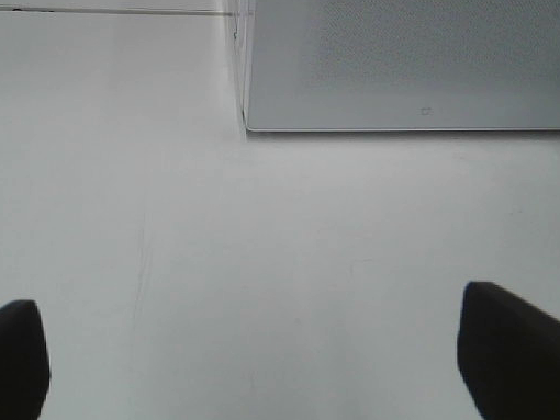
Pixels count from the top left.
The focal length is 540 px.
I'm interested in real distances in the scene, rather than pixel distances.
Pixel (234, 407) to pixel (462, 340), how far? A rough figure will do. ~10 inches.
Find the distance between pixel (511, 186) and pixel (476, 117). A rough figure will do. ~3 inches.
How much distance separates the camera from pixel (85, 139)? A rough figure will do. ~20 inches.
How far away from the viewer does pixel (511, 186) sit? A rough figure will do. ~20 inches.
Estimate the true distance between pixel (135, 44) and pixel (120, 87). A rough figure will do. ~3 inches.
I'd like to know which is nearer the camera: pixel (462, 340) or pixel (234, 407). Pixel (462, 340).
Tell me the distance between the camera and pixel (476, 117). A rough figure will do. ~21 inches.
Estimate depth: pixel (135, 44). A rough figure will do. ~25 inches.
